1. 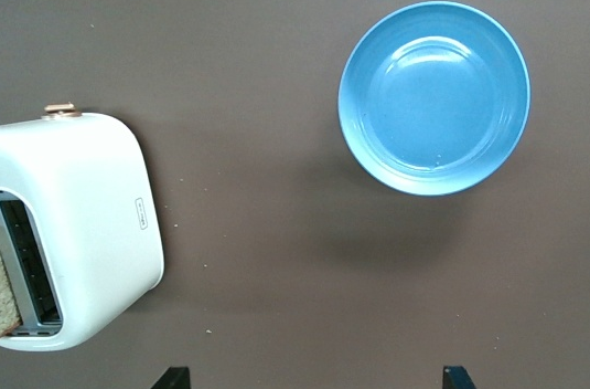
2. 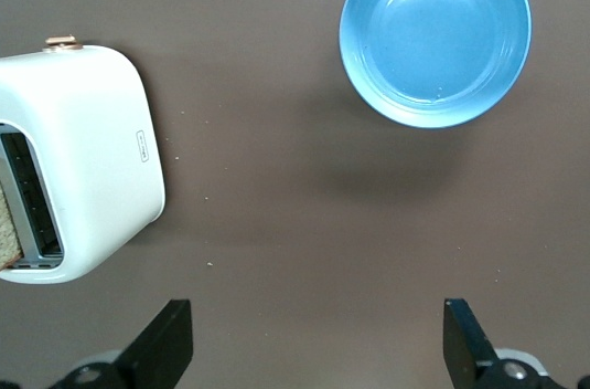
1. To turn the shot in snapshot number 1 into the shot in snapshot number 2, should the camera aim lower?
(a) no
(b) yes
(b) yes
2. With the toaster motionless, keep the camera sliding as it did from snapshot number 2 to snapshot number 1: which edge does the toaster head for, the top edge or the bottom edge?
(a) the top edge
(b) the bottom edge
(b) the bottom edge
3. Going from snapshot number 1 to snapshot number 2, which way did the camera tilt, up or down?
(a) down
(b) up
(a) down
